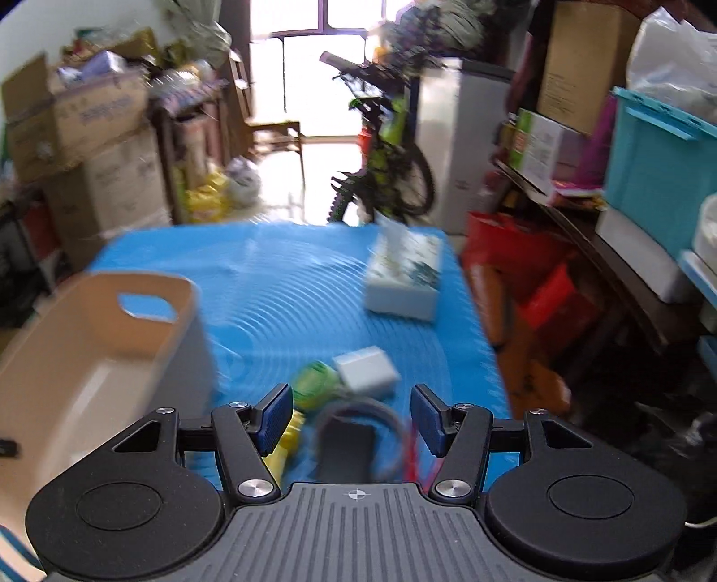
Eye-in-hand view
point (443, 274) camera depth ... 48.9cm
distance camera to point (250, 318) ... 40.9cm
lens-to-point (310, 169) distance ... 214.3cm
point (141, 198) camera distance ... 93.9cm
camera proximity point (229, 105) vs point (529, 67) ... point (529, 67)
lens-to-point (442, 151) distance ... 135.6cm
